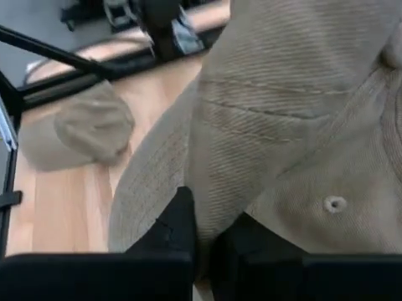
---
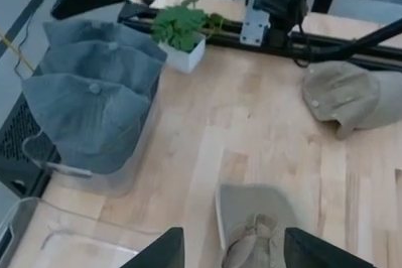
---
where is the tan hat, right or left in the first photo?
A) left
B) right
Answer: A
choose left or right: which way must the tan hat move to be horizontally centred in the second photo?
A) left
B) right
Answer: A
